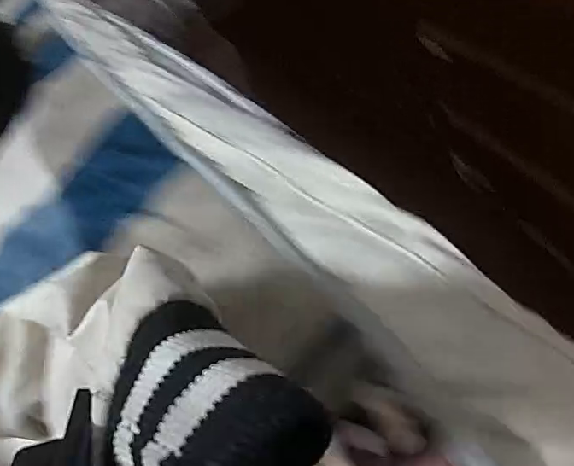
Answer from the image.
**Question:** Say the depth of point <245, 141>. No need to be exact.
**Answer:** Estimated at 38 centimetres.

**Question:** Does the camera see point <55, 459> from a shorter distance than point <466, 320>? Reply YES or NO.
**Answer:** YES

**Question:** What is the distance between the camera and point <3, 55>? No need to be exact.
**Answer:** I'd estimate 61 centimetres.

**Question:** Can you tell how far point <498, 332> is from the camera? No need to be exact.
**Answer:** Somewhere near 24 centimetres.

**Question:** Taking 100 centimetres as the threshold, is point <391, 45> beyond it from the camera? Reply YES or NO.
**Answer:** NO

**Question:** What's the depth to point <526, 0>? No need to be exact.
**Answer:** The camera is 39 centimetres from point <526, 0>.

**Question:** How long would a straight line from point <3, 55> to point <466, 320> be? No need to be exact.
**Answer:** Around 65 centimetres, point to point.

